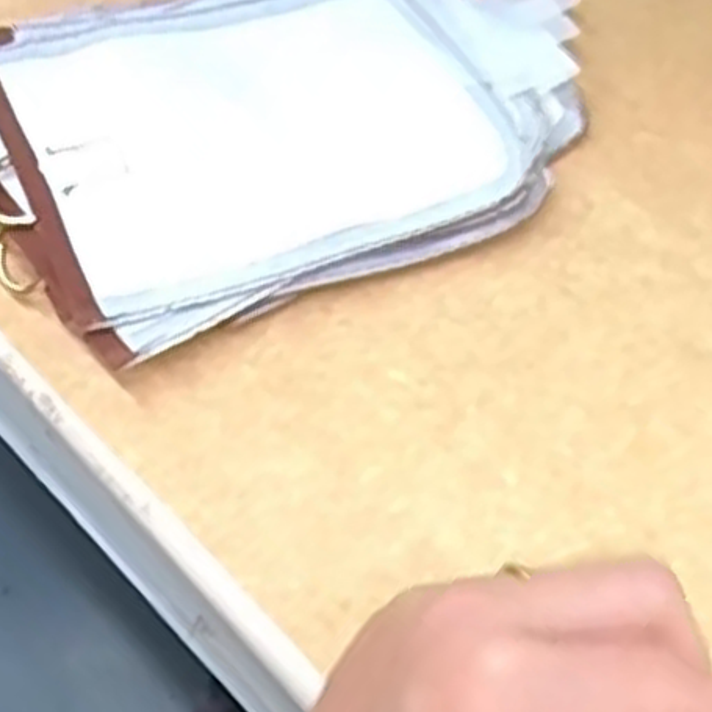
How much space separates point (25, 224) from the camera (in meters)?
0.390

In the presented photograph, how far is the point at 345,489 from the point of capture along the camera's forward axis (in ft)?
1.212

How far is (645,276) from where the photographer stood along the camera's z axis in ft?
1.376

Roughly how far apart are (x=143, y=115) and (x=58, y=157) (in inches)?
1.55

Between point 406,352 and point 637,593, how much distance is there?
0.181 m

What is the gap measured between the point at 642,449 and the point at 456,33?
0.636 feet

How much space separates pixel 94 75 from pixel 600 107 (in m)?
0.202

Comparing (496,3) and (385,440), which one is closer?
(385,440)

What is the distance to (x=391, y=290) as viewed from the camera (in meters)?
0.413

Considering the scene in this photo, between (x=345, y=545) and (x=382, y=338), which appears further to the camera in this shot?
(x=382, y=338)

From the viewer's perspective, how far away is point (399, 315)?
1.336ft

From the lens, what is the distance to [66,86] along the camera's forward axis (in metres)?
0.411

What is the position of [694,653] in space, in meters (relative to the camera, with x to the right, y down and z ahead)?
(0.070, 0.062, 0.230)

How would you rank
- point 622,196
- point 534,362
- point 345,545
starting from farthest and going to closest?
point 622,196
point 534,362
point 345,545

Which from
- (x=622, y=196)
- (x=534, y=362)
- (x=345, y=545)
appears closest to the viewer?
(x=345, y=545)

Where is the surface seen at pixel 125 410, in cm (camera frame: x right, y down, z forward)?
(-8.0, 1.9, 38.3)

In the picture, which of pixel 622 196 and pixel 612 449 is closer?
pixel 612 449

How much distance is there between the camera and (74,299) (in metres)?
0.380

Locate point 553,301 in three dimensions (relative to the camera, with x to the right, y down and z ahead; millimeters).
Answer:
(72, -20, 413)

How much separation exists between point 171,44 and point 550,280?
0.174m

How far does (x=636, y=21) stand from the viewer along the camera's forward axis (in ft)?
1.588

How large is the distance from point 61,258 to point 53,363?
38 millimetres

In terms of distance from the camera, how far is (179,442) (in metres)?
0.378
